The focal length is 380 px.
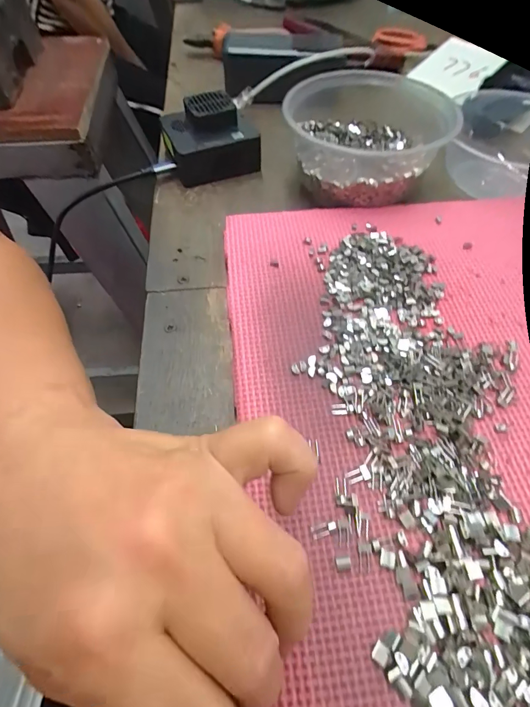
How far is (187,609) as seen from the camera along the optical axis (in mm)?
98

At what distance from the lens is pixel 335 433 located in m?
0.207

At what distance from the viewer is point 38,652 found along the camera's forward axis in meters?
0.090

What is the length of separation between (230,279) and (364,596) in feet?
0.671

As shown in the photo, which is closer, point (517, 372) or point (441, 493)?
point (441, 493)

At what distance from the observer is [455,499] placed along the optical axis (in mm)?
184

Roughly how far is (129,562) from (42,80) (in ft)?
2.445

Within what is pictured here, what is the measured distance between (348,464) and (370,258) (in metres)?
0.147

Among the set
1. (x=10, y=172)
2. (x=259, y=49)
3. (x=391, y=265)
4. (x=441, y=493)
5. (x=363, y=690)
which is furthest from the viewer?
(x=10, y=172)

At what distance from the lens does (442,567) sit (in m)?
0.168

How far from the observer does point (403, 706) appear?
5.79 inches

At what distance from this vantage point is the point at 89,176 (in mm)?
532

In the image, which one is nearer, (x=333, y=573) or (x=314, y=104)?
(x=333, y=573)

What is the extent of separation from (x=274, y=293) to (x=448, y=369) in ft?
0.393

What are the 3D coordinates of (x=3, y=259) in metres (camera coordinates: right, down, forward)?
(-0.173, -0.062, 0.252)

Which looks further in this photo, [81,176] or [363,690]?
[81,176]

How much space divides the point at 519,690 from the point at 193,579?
0.467 feet

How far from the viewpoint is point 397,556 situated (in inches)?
6.80

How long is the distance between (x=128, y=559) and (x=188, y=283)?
0.219 metres

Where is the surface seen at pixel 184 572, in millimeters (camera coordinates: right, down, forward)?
(-21, 57, 100)

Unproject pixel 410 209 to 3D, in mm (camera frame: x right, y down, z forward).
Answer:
(119, -118, 312)

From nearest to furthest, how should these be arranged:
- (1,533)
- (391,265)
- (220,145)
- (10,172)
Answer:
(1,533) → (391,265) → (220,145) → (10,172)

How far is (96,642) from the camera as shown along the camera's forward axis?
3.47 inches
